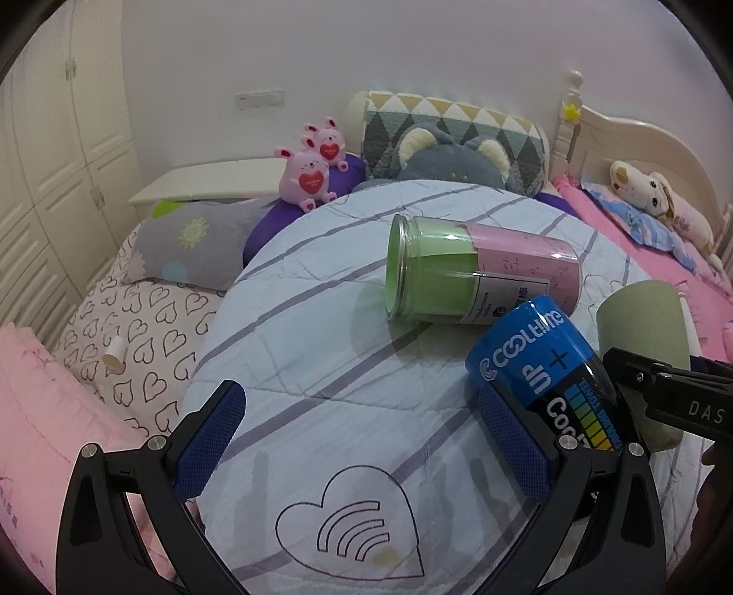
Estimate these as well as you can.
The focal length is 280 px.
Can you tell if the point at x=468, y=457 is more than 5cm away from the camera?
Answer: yes
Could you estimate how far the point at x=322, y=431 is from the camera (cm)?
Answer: 13.1cm
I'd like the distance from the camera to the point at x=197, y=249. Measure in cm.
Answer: 76.8cm
